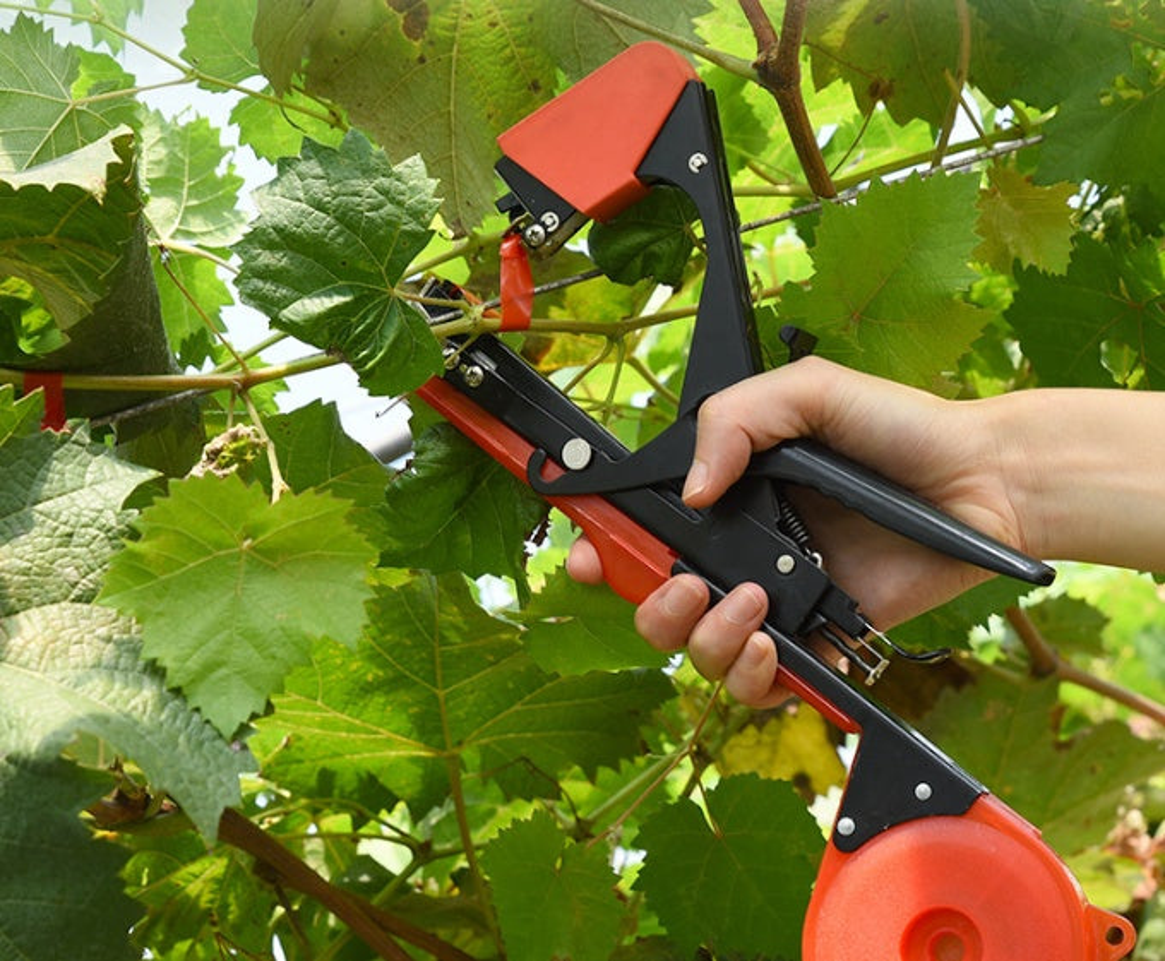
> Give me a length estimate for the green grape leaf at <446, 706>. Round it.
Around 16 centimetres
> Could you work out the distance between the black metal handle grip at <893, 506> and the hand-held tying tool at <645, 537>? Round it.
Around 9 centimetres
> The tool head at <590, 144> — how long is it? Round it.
Around 8 centimetres
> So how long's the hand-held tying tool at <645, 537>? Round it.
Around 32 centimetres
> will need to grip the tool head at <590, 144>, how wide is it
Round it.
Around 5 centimetres
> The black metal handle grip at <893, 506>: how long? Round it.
Around 11 centimetres
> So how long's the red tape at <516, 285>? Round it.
Around 3 centimetres
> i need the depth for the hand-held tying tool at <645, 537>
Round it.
Around 78 centimetres
